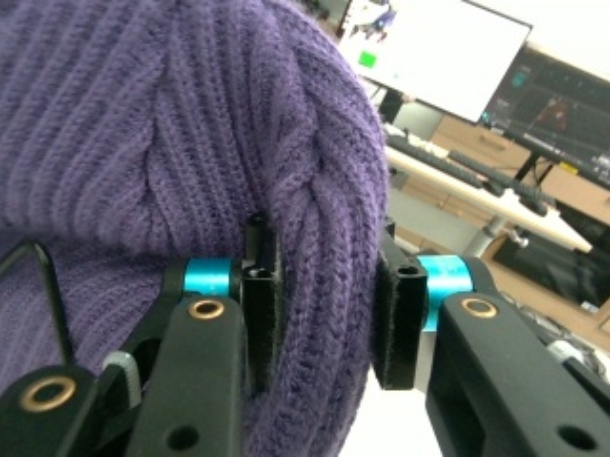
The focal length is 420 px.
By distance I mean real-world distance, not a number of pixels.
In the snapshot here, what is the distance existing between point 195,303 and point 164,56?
0.247ft

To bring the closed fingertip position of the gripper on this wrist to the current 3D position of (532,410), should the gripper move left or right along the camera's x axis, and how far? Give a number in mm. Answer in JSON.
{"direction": "right", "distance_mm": 27}

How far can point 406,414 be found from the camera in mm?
372

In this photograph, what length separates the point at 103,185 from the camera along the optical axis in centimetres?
11.2

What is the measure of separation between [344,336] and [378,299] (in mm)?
11

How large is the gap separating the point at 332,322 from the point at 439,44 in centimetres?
165.7

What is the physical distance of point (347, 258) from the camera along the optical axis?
0.084 metres

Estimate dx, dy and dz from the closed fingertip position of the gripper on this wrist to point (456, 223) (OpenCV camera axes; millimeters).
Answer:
(670, -28, 1790)

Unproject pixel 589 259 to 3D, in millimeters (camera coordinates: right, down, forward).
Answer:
(1565, 174, 2401)

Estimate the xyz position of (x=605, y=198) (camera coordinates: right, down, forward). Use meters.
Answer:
(1.515, -0.150, 2.211)

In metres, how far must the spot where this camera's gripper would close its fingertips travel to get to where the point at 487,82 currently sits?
1.679

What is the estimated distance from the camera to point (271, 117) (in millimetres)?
90

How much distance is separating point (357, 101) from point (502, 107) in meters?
1.791

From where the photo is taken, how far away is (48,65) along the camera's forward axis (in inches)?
4.31

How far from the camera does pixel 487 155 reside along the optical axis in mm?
2373

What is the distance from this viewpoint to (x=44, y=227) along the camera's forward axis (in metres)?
0.119

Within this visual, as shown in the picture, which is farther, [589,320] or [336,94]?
[589,320]

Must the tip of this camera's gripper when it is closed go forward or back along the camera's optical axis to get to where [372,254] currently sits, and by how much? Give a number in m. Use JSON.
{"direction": "back", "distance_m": 0.026}

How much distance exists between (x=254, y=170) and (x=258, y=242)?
17 millimetres

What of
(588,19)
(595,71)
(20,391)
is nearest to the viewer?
(20,391)

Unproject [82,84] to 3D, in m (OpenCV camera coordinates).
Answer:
(-0.062, -0.040, 0.110)

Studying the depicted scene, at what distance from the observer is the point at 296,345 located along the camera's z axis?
8.2 cm

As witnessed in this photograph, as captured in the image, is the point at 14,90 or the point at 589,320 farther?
the point at 589,320

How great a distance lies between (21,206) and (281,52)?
8.8 cm

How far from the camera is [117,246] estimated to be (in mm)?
105

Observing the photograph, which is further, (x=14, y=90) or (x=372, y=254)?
(x=14, y=90)

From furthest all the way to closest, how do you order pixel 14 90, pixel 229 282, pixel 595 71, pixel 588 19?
pixel 588 19, pixel 595 71, pixel 14 90, pixel 229 282
